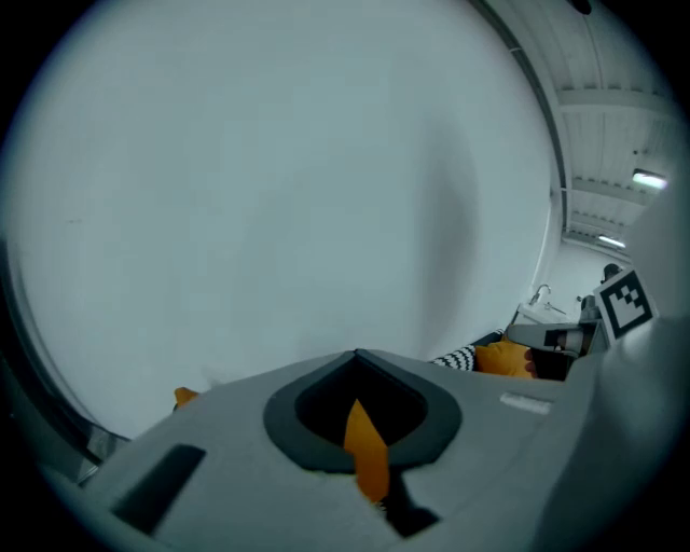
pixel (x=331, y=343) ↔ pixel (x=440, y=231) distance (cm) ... 36.4
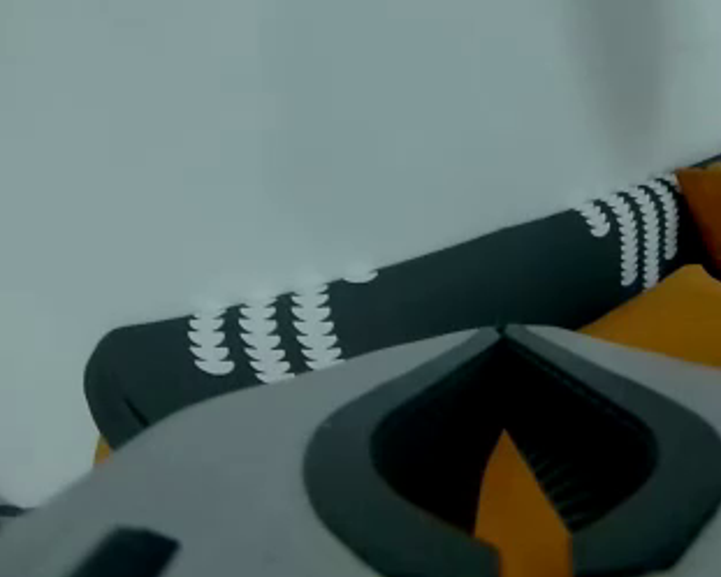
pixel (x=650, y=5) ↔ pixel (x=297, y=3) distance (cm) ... 55.6
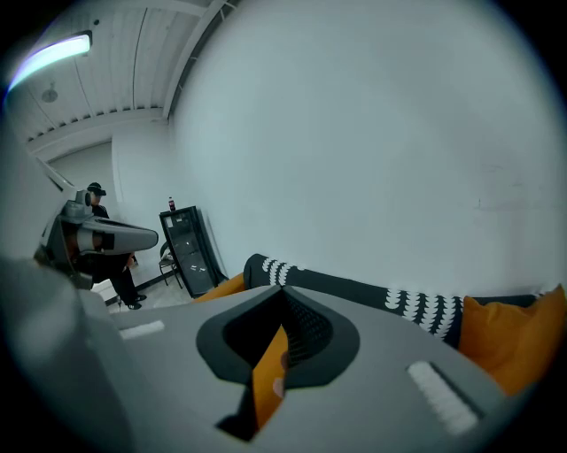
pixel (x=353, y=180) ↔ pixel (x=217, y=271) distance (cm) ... 184.6
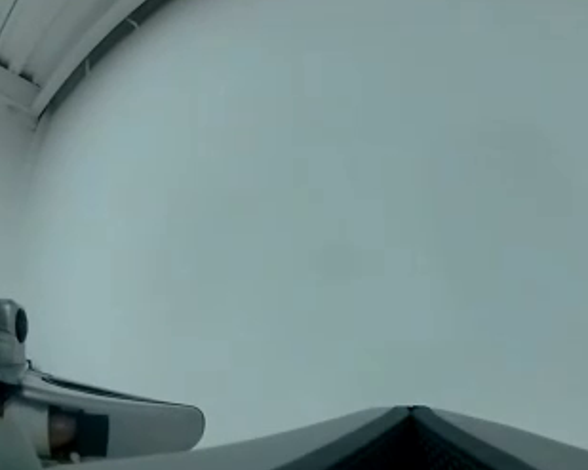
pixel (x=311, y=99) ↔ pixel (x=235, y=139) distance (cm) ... 20.6
